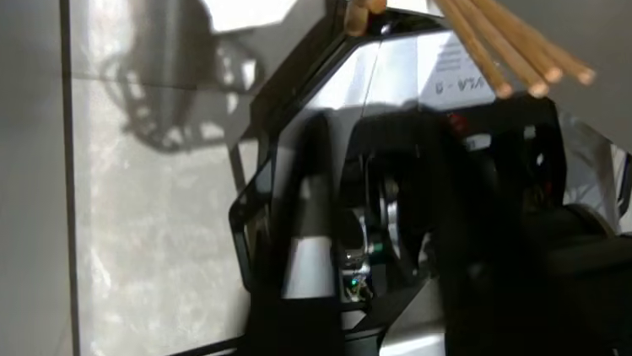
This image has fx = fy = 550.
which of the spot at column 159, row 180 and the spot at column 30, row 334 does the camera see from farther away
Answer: spot at column 159, row 180
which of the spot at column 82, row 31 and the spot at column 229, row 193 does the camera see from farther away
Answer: spot at column 229, row 193
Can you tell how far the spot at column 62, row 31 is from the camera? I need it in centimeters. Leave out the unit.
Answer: 78
